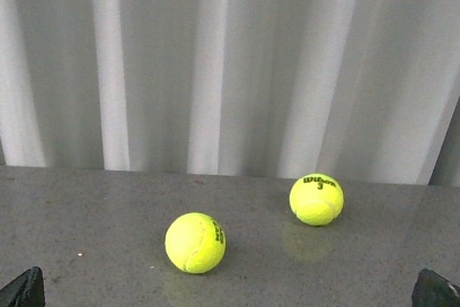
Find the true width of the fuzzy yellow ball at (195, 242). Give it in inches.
About 2.6 in.

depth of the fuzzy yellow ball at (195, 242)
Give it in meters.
About 0.472 m.

